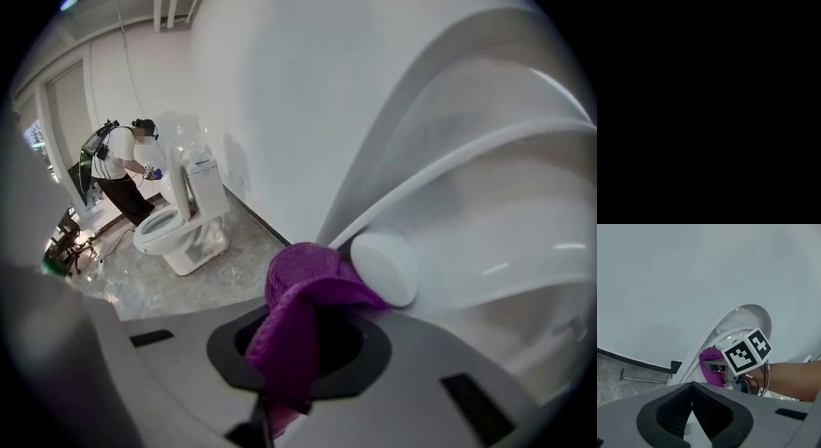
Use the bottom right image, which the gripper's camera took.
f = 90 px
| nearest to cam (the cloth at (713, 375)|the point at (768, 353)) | the point at (768, 353) |
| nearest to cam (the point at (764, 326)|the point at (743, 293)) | the point at (764, 326) |
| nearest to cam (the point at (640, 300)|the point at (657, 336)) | the point at (640, 300) |
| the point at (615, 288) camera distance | 401 mm |
